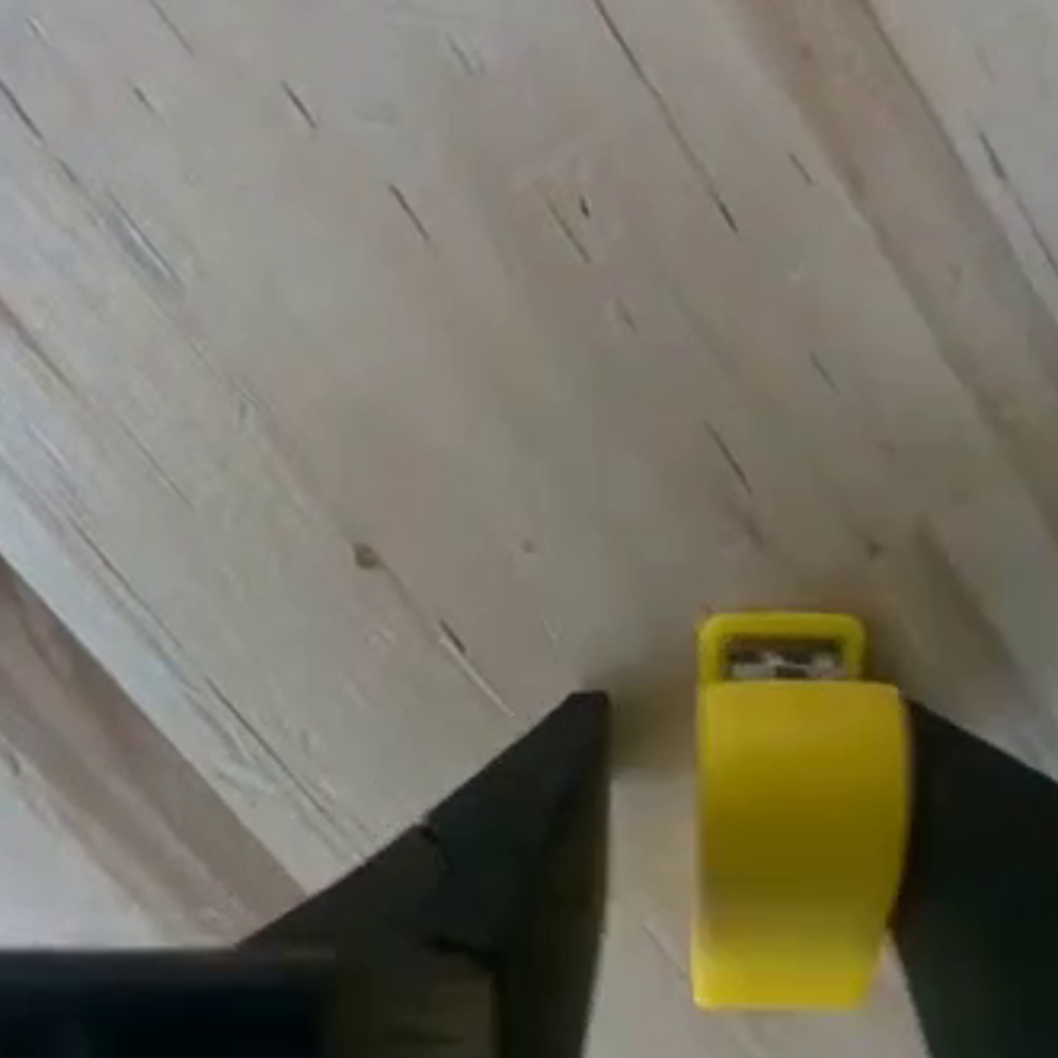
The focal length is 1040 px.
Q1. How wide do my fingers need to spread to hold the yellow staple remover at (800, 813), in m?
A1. Looks like 0.018 m.

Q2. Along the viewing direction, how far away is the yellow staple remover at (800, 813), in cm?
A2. The yellow staple remover at (800, 813) sits about 8.6 cm away.

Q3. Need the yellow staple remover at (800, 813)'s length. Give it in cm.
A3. close to 3.6 cm

